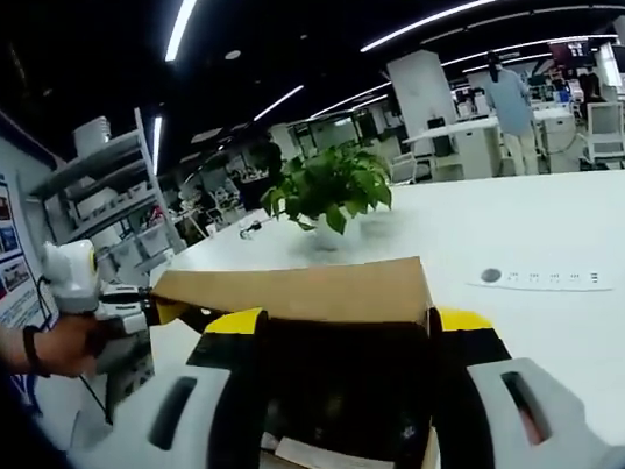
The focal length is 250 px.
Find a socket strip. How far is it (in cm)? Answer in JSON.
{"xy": [548, 281], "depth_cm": 30.4}
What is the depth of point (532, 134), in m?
1.915
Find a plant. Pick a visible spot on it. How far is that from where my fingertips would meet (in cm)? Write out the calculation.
Where the fingertips would meet: pixel (367, 304), depth ~ 12.8 cm
Plant: pixel (347, 178), depth ~ 63.4 cm
Ahead = object depth - fingertip depth = 63.4 - 12.8 = 50.6 cm
Right of the fingertips ~ -1.0 cm
Down from the fingertips ~ -12.2 cm
Straight-line distance = sqrt(ahead**2 + right**2 + down**2) = sqrt(50.6**2 + (-1.0)**2 + (-12.2)**2) = 52.1 cm
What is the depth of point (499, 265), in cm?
40.2
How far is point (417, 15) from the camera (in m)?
2.838
